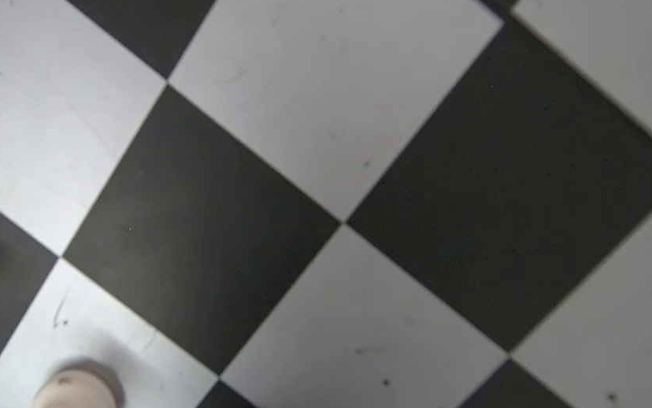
Question: How far away from the viewer does the spot at (418,79) sit? Roughly is fine.
Answer: Around 0.08 meters

Question: Give an estimate of the distance between the spot at (467,159) and the spot at (207,336). Roughly is fine.
Answer: Around 0.05 meters

Question: From the viewpoint of this shot, is the spot at (651,397) under 0.05 meters away?
Answer: No

